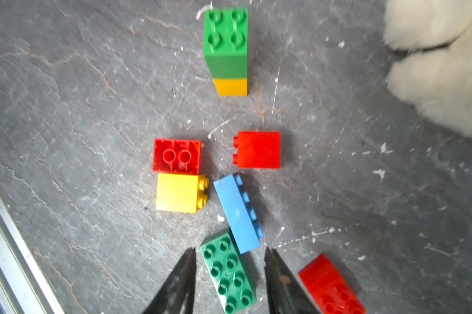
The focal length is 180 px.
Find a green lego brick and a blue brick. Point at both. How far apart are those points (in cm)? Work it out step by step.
Green lego brick: pixel (234, 285), depth ≈ 16.6 cm
Blue brick: pixel (240, 212), depth ≈ 16.4 cm
Difference across the image ≈ 6.3 cm
Depth difference = 16.6 - 16.4 = 0.2 cm
Total distance = √(difference across the image² + depth difference²) = √(6.3² + 0.2²) = 6.3 cm
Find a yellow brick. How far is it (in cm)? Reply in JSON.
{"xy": [181, 196], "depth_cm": 17.0}
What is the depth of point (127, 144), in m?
0.212
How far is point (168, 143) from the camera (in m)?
0.189
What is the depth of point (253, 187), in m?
0.196
